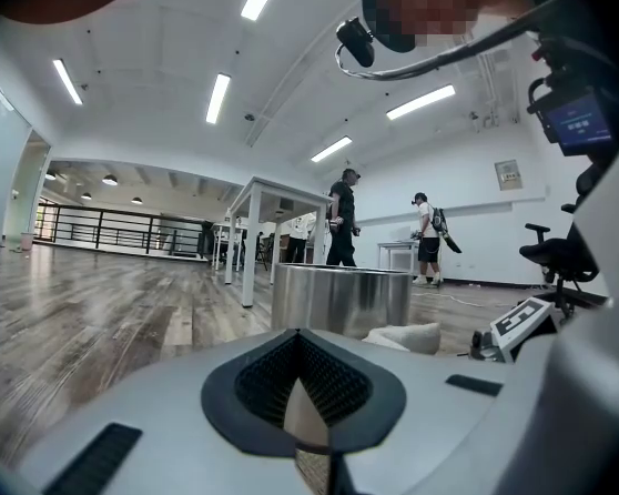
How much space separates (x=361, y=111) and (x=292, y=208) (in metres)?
3.317

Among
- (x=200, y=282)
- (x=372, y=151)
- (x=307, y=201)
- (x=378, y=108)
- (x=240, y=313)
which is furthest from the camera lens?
(x=372, y=151)

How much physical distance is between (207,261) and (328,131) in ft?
13.927

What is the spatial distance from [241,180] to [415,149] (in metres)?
4.407

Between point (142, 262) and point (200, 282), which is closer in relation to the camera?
point (200, 282)

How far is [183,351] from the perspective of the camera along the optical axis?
36.9cm

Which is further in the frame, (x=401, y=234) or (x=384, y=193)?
(x=384, y=193)

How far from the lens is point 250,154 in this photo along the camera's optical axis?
419.7 cm

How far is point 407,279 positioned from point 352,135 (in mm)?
4493

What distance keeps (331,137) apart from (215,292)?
14.017ft

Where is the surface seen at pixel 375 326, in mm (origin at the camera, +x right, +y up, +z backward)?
(81, -95, -186)

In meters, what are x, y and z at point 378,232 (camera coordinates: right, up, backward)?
(1.797, 0.391, -4.224)

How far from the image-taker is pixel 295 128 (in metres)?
3.594

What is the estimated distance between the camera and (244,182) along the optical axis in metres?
4.136

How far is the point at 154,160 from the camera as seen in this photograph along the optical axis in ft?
8.928

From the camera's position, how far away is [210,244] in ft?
11.311

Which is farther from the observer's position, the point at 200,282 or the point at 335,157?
the point at 335,157

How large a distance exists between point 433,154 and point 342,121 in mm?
2142

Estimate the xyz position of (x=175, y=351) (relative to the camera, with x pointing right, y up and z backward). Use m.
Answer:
(-0.390, -0.308, -0.358)

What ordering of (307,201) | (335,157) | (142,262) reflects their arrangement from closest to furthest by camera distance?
(307,201) → (142,262) → (335,157)

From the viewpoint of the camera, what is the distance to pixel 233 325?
62.6cm

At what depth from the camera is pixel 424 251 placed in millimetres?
2606

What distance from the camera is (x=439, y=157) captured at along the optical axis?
9.652 ft
